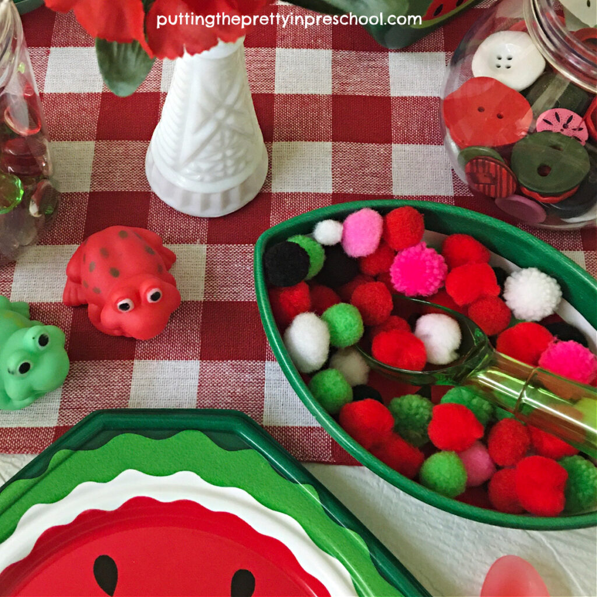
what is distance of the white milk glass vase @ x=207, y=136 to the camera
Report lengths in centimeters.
46.0cm
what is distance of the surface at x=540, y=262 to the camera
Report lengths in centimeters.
46.6cm
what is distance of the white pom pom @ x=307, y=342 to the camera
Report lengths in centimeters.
44.1cm
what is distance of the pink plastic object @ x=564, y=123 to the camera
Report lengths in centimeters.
46.8cm
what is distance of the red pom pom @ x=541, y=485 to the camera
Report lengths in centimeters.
42.2cm
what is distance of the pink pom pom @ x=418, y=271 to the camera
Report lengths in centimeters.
46.3cm
